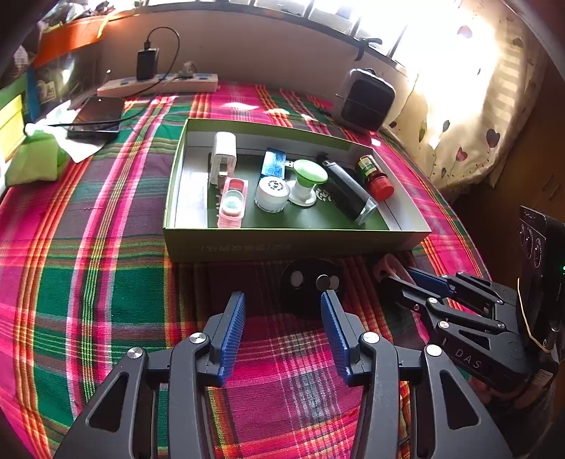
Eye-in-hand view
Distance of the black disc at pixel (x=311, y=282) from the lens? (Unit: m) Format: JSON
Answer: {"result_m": 0.133}
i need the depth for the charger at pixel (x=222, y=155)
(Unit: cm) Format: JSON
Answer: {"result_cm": 16.0}
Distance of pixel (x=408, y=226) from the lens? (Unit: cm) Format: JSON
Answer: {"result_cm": 22.1}
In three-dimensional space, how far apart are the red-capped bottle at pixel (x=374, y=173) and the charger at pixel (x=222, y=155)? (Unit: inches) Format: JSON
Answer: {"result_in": 6.9}
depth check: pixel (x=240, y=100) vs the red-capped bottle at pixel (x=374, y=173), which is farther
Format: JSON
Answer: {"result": "pixel (x=240, y=100)"}
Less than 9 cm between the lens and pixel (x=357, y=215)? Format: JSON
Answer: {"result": false}
